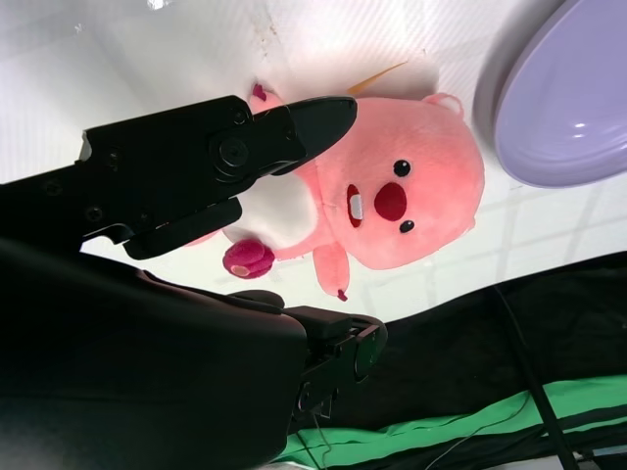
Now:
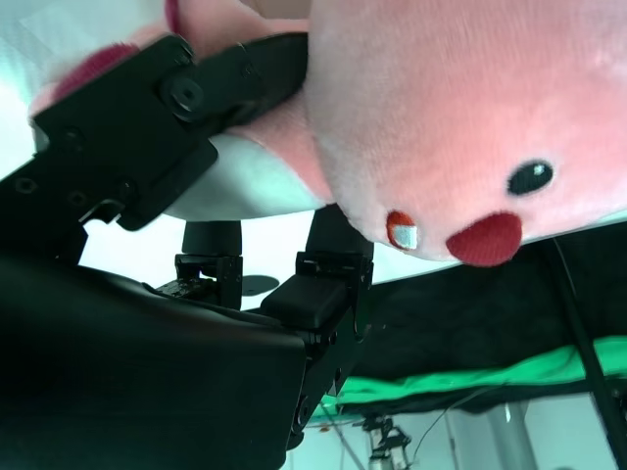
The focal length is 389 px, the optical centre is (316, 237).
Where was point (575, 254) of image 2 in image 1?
[522, 310]
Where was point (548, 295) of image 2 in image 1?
[504, 346]
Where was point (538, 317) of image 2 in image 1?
[497, 366]
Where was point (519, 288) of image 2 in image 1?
[480, 340]
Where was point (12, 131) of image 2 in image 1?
hidden
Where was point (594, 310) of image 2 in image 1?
[540, 357]
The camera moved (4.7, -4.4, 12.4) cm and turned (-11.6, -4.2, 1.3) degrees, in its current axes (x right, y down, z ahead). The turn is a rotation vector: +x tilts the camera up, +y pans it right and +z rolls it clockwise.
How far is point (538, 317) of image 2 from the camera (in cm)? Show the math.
In image 1: (497, 366)
Lens distortion: small
Without the rotation = (497, 366) rotated by (11.6, 4.2, -1.3) degrees = (526, 282)
Parallax in y = 282 - 317 = -35 px
Pixels from centre = 282 - 237 = 45 px
Depth = (focal length * move down - pixels from centre * move ahead) / parallax = (389 * (-4.4) - 45 * 12.4) / (-35) = (-1711.6 - 558) / (-35) = -2269.6 / (-35) = 64.8 cm
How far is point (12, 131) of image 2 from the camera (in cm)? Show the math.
In image 1: hidden, so can't triangulate
Depth by eye ≈ 19.9 cm
